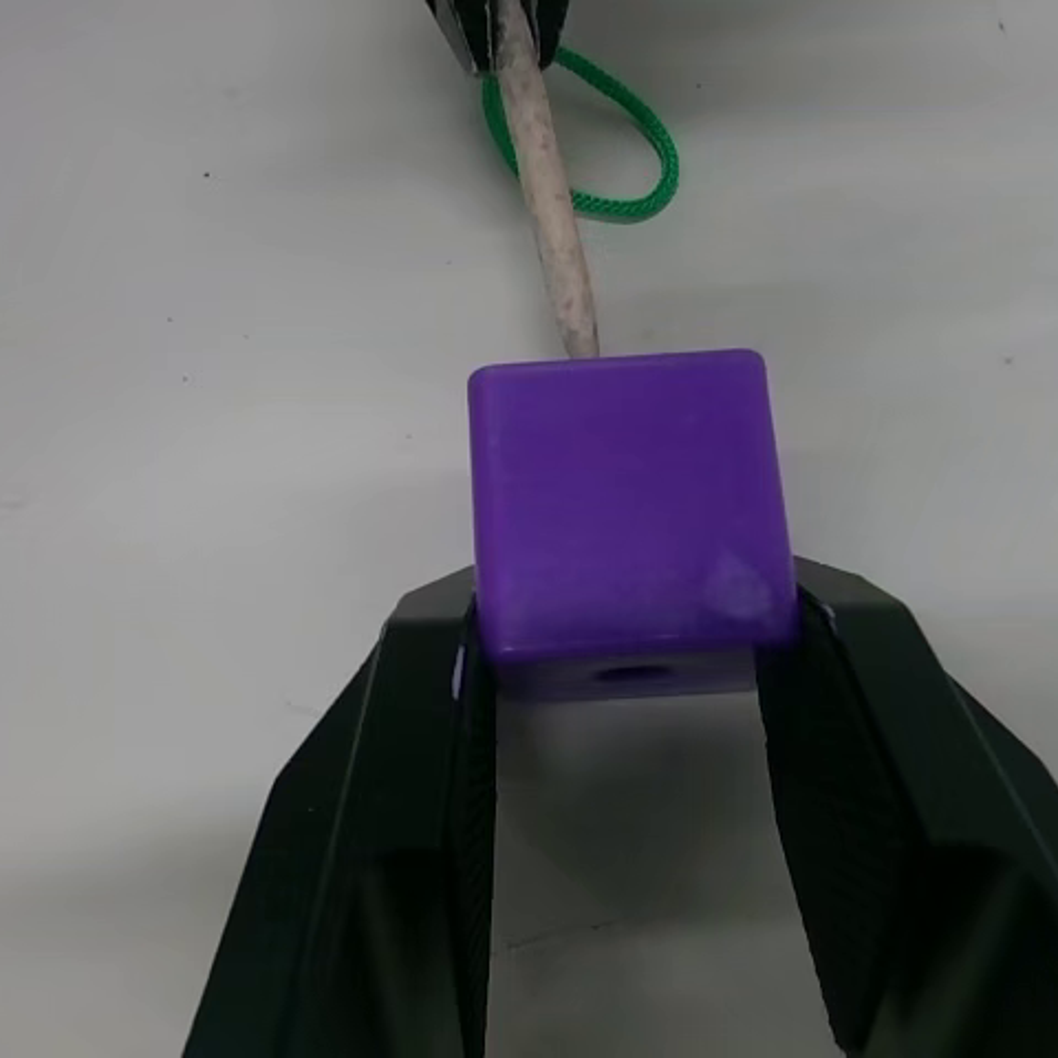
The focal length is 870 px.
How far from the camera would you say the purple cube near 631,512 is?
Close to 7.8 cm.

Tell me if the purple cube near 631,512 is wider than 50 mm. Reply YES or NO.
NO

